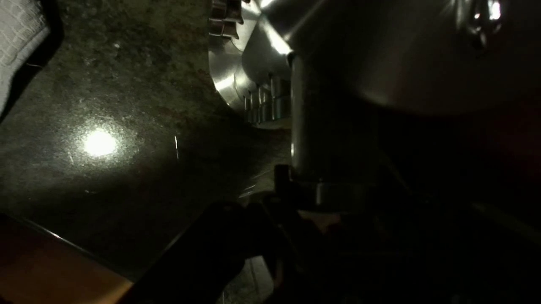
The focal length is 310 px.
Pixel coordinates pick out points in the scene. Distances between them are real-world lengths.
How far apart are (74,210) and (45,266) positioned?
1.135 meters

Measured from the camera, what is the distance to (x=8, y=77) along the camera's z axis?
14.33 inches

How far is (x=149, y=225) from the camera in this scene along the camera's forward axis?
0.433 m

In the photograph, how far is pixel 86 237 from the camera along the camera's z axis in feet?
1.379

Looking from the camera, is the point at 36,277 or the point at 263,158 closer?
the point at 263,158

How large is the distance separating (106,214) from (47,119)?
0.143m

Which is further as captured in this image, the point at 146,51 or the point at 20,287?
the point at 20,287

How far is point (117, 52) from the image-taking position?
0.404 metres

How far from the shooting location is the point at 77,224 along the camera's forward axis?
417 millimetres

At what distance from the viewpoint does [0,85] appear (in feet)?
1.214

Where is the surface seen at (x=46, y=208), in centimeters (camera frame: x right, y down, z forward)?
(-29.7, 7.3, 40.8)

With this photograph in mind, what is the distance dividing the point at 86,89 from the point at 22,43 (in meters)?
0.078

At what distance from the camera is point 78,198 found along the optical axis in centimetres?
41.3

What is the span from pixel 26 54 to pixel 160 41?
0.149m

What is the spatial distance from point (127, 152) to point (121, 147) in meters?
0.011

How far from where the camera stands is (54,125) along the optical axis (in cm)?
39.9

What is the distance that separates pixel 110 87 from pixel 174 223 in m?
0.203

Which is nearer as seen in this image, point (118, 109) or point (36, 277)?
point (118, 109)

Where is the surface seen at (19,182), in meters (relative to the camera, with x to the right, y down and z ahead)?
(-0.326, 0.038, 0.399)

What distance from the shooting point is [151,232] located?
1.425 ft

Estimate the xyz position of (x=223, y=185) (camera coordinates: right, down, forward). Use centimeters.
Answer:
(-7.1, 4.7, 44.5)
